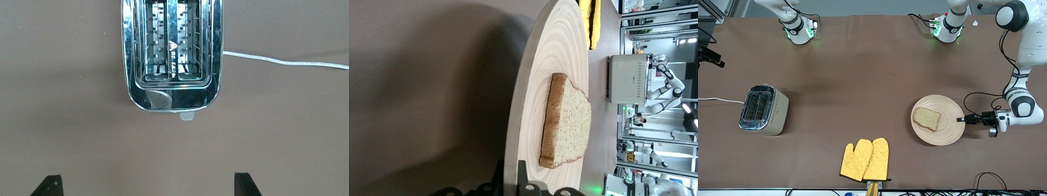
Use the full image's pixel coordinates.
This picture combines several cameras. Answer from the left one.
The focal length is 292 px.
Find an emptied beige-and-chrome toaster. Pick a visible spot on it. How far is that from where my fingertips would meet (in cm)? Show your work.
Where the fingertips would meet: at (148, 179), depth ≈ 16.4 cm
Emptied beige-and-chrome toaster: at (173, 31), depth ≈ 45.2 cm
Ahead = object depth − fingertip depth = 45.2 − 16.4 = 28.8 cm
Right of the fingertips ≈ 1.9 cm
Down from the fingertips ≈ -12.5 cm
Total distance = √(ahead² + right² + down²) = √(28.8² + 1.9² + (-12.5)²) = 31.5 cm
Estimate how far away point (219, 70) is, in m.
0.464
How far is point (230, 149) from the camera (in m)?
0.676
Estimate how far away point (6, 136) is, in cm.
66.2
